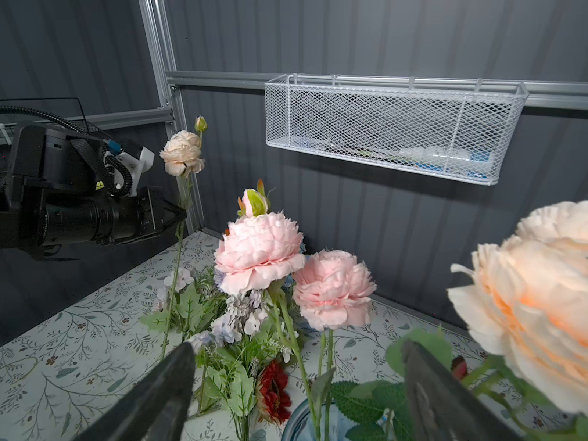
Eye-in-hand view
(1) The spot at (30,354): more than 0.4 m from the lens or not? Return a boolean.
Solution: true
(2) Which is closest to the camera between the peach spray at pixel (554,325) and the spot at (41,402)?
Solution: the peach spray at pixel (554,325)
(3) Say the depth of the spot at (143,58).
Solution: 0.675 m
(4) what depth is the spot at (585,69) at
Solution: 0.320 m
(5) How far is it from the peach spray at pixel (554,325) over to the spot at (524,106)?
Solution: 0.429 m
